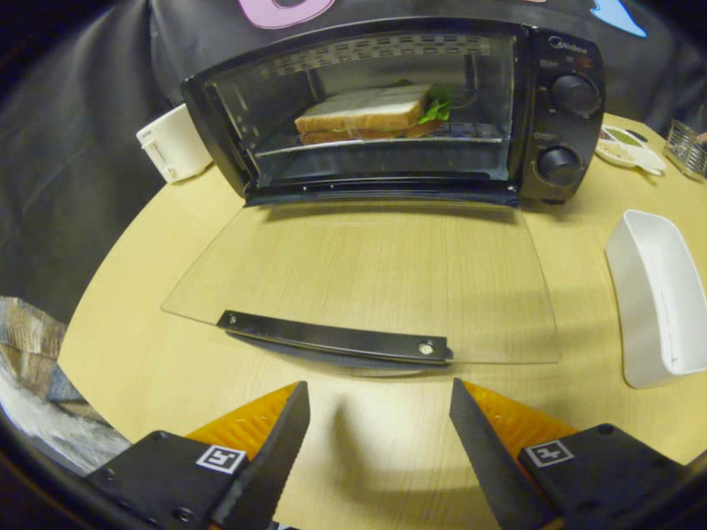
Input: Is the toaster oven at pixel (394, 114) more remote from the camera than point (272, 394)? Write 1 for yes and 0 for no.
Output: 1
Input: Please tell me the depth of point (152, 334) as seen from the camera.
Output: roughly 0.242 meters
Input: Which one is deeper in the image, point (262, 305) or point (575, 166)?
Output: point (262, 305)
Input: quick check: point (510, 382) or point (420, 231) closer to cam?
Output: point (510, 382)
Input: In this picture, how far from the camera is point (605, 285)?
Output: roughly 0.154 meters
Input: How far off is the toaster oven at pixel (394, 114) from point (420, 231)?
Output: roughly 0.111 meters
